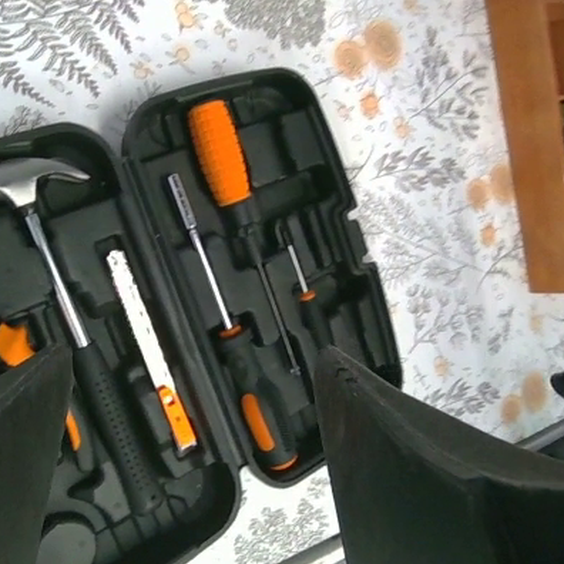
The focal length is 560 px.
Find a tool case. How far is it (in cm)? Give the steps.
Position in the image: (107, 550)
Edges: (60, 125), (208, 542)
Size in pixels = √((208 − 60)² + (542 − 125)²) = 442 px
True size ≈ 25.1 cm
Depth = focal length × true size / size in pixels = 560 × 25.1 / 442 = 31.8 cm
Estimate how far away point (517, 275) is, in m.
0.521
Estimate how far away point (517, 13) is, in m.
0.483
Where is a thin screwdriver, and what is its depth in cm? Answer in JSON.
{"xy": [215, 137], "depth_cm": 33.3}
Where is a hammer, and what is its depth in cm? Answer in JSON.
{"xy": [12, 180], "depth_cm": 28.3}
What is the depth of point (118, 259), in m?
0.305
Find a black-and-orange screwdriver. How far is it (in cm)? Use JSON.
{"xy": [262, 406], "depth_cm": 34.1}
